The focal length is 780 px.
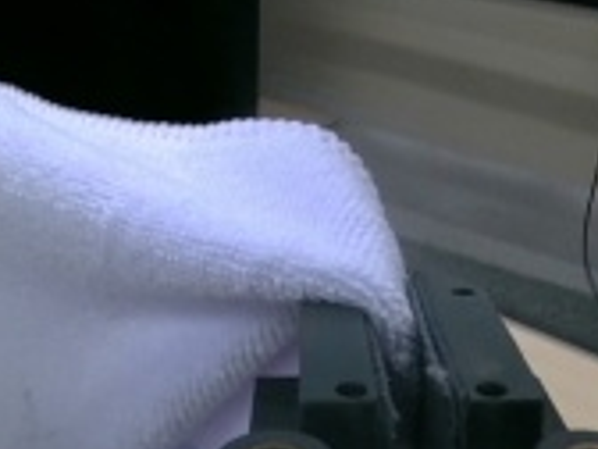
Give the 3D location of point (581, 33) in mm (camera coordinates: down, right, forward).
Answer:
(-354, 530, 1463)

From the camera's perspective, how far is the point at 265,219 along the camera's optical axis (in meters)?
0.117

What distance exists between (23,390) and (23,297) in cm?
1.8

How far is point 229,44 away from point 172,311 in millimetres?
1464

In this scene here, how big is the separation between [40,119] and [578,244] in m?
1.829

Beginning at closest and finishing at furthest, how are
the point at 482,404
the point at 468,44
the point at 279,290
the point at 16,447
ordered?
the point at 482,404 < the point at 279,290 < the point at 16,447 < the point at 468,44

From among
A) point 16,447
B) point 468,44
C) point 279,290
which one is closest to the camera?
point 279,290

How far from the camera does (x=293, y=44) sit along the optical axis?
6.188 feet

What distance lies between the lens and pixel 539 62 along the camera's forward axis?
5.041 ft

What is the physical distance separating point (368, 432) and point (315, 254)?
36 mm

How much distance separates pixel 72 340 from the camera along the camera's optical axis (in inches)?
4.98

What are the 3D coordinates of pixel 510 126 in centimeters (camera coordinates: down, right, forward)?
(-20.3, 44.4, 163.2)

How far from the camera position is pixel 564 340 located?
5.026ft

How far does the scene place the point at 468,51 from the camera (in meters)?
1.619

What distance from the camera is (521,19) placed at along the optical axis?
5.004 ft

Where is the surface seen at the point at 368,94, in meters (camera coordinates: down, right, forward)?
(-0.297, 0.161, 1.813)

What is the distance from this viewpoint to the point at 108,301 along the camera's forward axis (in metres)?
0.121

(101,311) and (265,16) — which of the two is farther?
(265,16)

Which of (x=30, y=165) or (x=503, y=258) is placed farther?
(x=503, y=258)

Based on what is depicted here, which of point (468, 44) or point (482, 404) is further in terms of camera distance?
point (468, 44)

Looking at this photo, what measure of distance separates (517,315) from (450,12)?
64.0 centimetres

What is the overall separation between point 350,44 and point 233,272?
1736 millimetres

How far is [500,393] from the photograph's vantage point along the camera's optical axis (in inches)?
3.08
